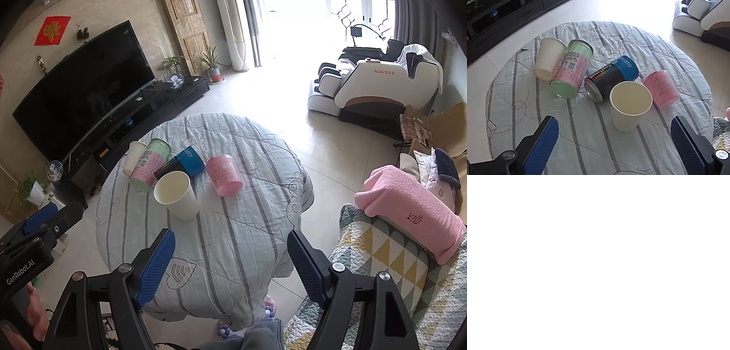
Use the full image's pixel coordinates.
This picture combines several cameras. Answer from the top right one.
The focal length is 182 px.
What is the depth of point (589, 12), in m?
1.94
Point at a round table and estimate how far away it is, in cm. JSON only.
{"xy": [588, 159], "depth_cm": 30.9}
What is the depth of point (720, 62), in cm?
158.1
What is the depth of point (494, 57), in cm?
140.5
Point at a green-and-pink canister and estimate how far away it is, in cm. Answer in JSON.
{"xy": [572, 69], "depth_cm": 37.4}
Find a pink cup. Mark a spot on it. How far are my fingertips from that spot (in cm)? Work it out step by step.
Where the fingertips would meet: pixel (612, 117), depth ≈ 13.1 cm
Pink cup: pixel (662, 88), depth ≈ 36.9 cm
Forward = object depth - fingertip depth = 36.9 - 13.1 = 23.8 cm
Right of the fingertips ≈ 10.2 cm
Down from the fingertips ≈ 0.5 cm
Straight-line distance = √(forward² + right² + down²) = √(23.8² + 10.2² + 0.5²) = 25.9 cm
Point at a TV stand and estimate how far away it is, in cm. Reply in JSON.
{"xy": [499, 18], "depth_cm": 141.4}
